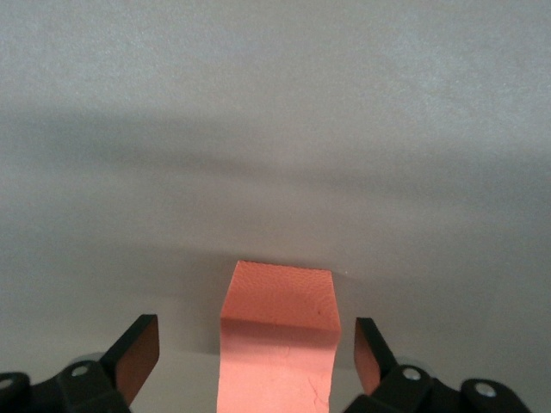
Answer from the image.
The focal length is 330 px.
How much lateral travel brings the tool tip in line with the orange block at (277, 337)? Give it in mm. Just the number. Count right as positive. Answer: 10
